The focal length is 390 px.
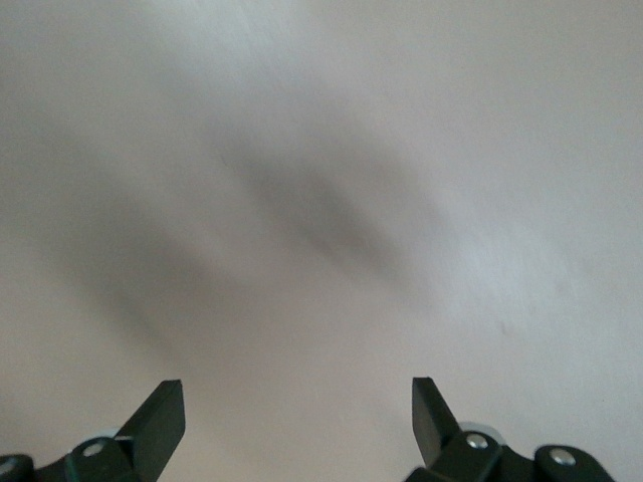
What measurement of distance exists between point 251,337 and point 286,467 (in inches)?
4.44

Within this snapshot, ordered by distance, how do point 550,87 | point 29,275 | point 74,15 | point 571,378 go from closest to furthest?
point 550,87 → point 571,378 → point 74,15 → point 29,275

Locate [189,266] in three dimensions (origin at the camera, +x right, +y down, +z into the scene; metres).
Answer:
(-0.109, 0.019, 0.313)

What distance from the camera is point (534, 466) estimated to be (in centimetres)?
9.7

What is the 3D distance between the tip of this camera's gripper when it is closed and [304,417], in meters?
0.17

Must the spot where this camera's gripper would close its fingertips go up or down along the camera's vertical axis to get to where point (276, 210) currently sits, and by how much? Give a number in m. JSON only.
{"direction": "up", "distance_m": 0.084}

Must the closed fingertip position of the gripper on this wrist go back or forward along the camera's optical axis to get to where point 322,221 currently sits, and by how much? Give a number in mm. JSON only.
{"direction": "forward", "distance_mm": 123}

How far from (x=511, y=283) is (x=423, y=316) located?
6.4 centimetres

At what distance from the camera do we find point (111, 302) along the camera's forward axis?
332 mm

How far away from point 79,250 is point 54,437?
0.18 meters

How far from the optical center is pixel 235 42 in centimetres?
28.4

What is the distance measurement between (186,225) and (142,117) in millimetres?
92

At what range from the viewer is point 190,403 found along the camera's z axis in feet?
1.07

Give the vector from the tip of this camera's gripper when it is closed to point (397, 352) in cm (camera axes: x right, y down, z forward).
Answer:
(6.5, 2.2, 12.4)

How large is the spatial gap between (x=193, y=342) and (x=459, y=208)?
0.768 feet

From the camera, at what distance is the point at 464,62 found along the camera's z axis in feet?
0.83

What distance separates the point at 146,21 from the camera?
296mm

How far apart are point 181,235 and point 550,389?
0.978 ft

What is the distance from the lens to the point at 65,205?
0.33 m

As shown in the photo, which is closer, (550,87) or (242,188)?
(550,87)

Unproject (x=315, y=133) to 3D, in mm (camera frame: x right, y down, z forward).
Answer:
(-6, -79, 280)

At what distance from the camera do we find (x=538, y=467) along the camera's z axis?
0.10 metres

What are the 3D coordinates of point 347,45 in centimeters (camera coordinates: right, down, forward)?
(1.6, -13.6, 26.8)

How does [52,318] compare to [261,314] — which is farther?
[52,318]

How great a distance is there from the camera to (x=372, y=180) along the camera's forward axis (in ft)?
0.91

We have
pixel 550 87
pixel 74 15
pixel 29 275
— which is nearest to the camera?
pixel 550 87

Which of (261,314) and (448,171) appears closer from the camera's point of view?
(448,171)
